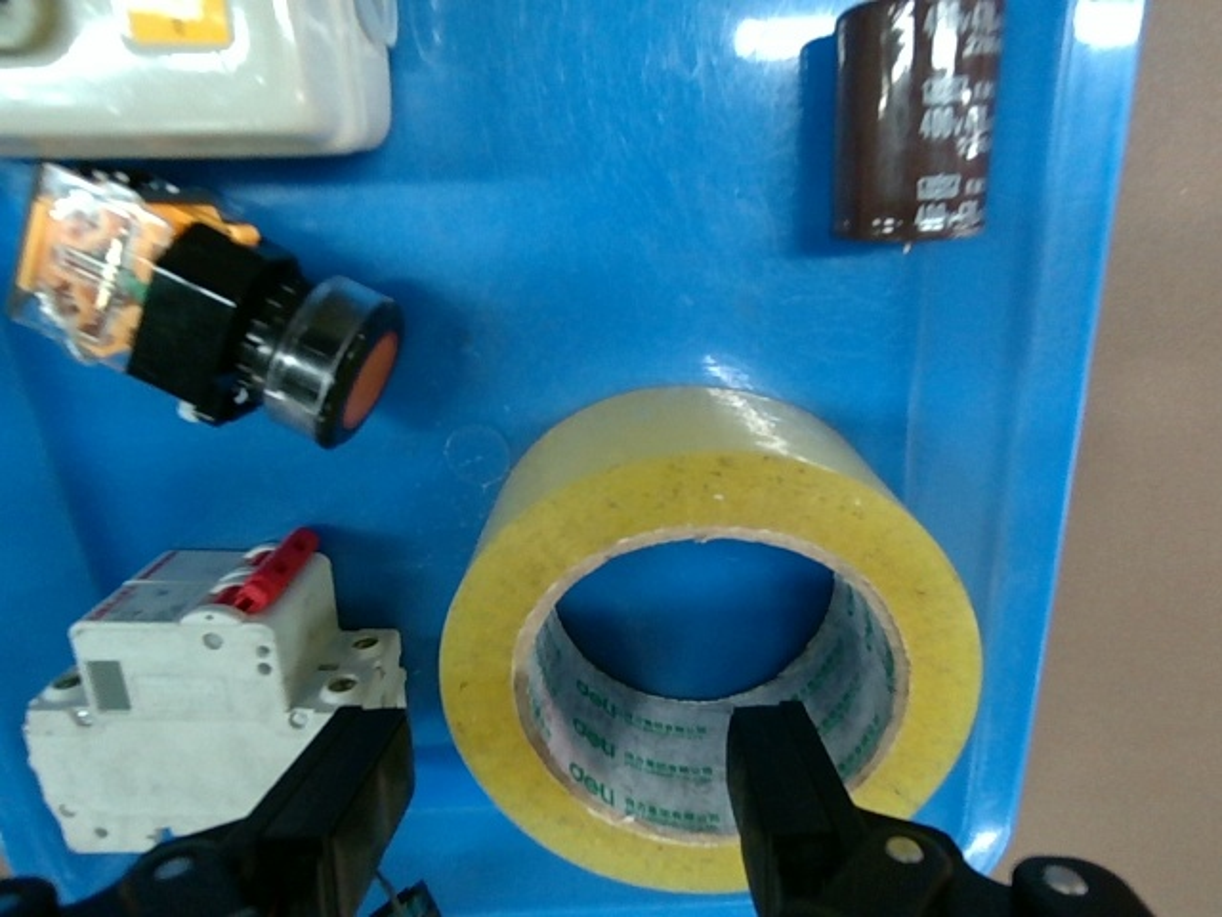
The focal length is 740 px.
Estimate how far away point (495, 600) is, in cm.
14.2
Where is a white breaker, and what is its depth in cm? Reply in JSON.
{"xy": [193, 707], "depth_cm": 16.5}
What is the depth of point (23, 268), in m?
0.137
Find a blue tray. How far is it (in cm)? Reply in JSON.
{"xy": [629, 209], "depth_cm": 16.1}
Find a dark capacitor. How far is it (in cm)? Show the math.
Position in the image: (923, 125)
Opposite edges: (838, 120), (994, 122)
Span in the image = sqrt((994 - 838)**2 + (122 - 120)**2) = 156 px
Real span ~ 2.8 cm
Distance = focal length * real span / span in the image = 740 * 2.8 / 156 = 13.3 cm
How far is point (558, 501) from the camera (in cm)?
13.6
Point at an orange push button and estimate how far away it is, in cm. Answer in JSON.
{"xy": [209, 323], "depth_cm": 14.0}
